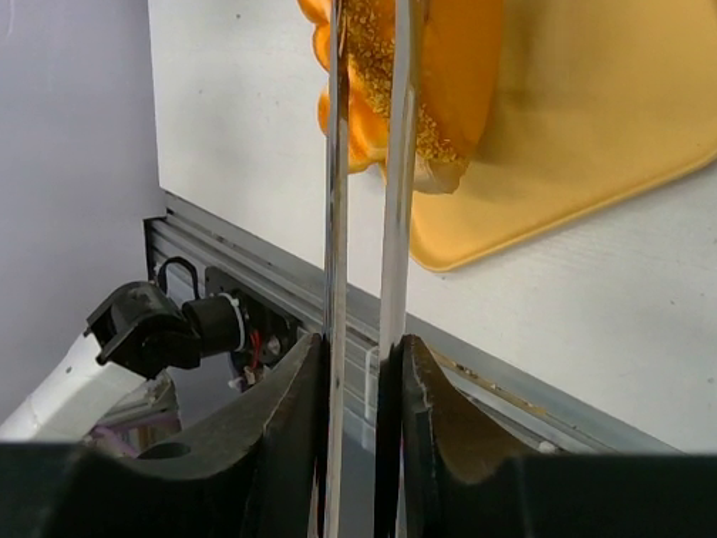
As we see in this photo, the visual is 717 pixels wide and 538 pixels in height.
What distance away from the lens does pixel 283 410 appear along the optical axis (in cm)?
9.3

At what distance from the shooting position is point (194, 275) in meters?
0.66

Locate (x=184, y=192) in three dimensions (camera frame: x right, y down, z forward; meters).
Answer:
(-0.222, -0.097, 0.726)

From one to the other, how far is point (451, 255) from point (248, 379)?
1.191 feet

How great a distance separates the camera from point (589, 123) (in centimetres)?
26.9

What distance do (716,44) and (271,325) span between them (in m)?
0.46

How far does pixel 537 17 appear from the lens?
283 mm

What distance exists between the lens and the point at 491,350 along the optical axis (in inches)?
13.69

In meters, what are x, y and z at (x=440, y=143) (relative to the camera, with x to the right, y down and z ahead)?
(0.035, -0.054, 0.240)

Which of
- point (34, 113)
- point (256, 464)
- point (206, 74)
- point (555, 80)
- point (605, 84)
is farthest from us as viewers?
point (34, 113)

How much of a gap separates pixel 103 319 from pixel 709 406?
1.635ft

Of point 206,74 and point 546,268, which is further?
point 206,74

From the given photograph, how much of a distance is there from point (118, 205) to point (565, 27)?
2.264ft

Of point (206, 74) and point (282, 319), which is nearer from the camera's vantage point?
point (282, 319)

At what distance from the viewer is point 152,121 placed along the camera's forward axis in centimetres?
79.9

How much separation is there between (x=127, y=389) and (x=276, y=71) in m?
0.33

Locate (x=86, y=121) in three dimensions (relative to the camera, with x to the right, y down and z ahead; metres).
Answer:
(-0.357, -0.193, 0.751)

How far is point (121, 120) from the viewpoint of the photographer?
0.78 meters

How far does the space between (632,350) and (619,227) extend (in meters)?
0.06

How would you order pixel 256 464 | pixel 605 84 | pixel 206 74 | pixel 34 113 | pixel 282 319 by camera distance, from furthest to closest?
pixel 34 113 → pixel 206 74 → pixel 282 319 → pixel 605 84 → pixel 256 464

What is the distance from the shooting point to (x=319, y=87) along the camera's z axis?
453mm

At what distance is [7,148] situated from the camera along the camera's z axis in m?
0.71

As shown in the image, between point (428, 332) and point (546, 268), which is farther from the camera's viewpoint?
point (428, 332)
